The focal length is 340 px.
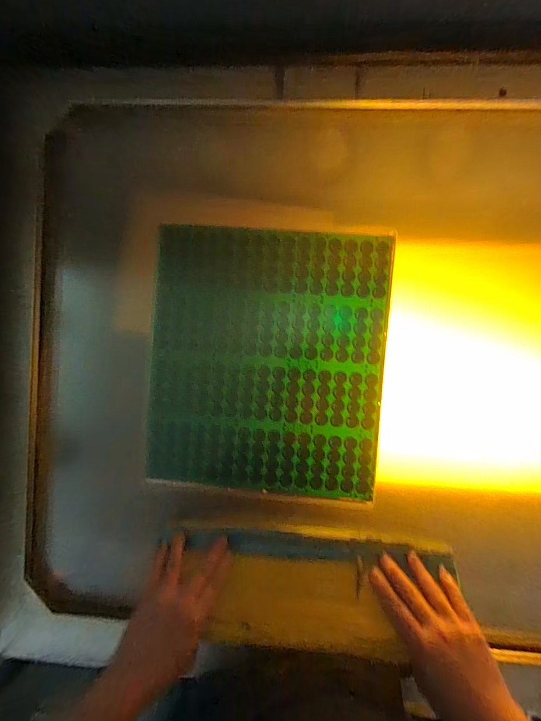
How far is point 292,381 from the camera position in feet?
1.601

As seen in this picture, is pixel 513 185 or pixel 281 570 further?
pixel 513 185

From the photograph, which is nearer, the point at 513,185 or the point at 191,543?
the point at 191,543

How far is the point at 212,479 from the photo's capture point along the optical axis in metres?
0.492

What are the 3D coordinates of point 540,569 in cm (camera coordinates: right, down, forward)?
(59.6, 46.2, 75.0)

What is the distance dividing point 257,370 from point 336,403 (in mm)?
122

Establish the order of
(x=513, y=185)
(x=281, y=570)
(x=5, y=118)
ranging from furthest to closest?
1. (x=513, y=185)
2. (x=5, y=118)
3. (x=281, y=570)

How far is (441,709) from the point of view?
360 mm

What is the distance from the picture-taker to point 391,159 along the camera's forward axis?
2.102ft

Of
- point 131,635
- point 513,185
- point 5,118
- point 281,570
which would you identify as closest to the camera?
point 131,635

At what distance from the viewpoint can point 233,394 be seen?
0.496 m

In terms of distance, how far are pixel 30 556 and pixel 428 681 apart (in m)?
0.546

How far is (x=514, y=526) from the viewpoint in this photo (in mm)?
790

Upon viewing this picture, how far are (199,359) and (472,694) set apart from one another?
0.489m

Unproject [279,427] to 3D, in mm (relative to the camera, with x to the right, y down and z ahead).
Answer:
(12, 97, 491)

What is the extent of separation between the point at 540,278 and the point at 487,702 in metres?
0.652

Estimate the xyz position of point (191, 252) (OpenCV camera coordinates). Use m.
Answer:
(-0.114, -0.156, 0.490)

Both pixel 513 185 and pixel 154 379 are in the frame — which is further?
pixel 513 185

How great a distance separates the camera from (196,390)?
50.0 cm

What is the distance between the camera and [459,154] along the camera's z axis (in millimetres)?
604

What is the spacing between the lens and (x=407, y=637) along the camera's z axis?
0.397m

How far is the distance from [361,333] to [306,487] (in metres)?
0.234

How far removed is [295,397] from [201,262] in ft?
0.781
